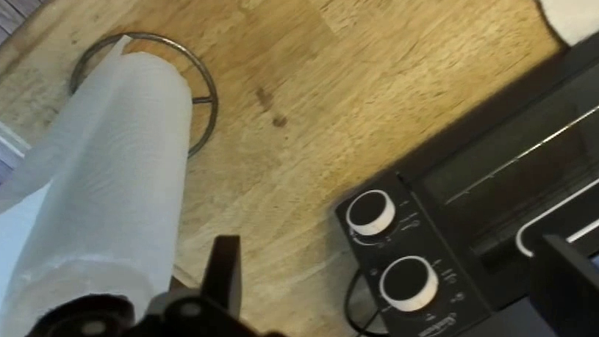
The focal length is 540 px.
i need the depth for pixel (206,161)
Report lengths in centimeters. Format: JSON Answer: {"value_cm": 51.0}
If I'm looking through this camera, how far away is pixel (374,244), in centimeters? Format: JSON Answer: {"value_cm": 46.5}
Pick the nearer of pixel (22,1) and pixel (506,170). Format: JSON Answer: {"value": "pixel (506,170)"}
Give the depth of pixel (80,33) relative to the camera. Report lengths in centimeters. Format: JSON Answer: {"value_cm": 44.1}
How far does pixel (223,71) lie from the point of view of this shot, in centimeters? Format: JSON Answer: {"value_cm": 47.1}
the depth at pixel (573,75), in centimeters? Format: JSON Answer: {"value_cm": 46.7}
